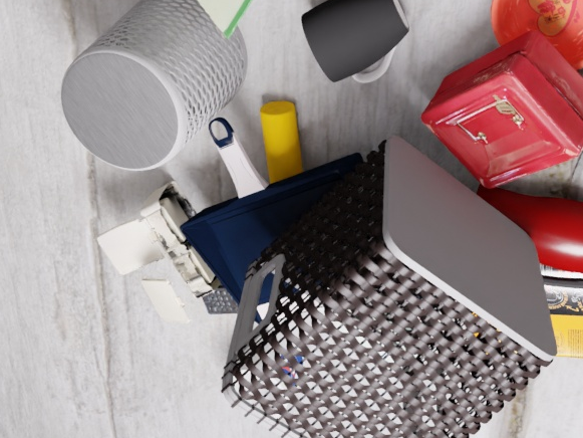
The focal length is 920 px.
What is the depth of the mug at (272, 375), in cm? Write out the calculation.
Endpoints: (290, 341), (235, 405)
Actual size ≈ 12.2 cm
Size in pixels = √((290 − 235)² + (405 − 341)²) = 84 px
Depth = focal length × actual size ÷ size in pixels = 920 × 12.2 ÷ 84 = 133.6 cm
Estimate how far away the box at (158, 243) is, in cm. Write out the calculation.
Endpoints: (115, 227), (189, 321)
Actual size ≈ 15.4 cm
Size in pixels = √((189 − 115)² + (321 − 227)²) = 120 px
Depth = focal length × actual size ÷ size in pixels = 920 × 15.4 ÷ 120 = 118.1 cm
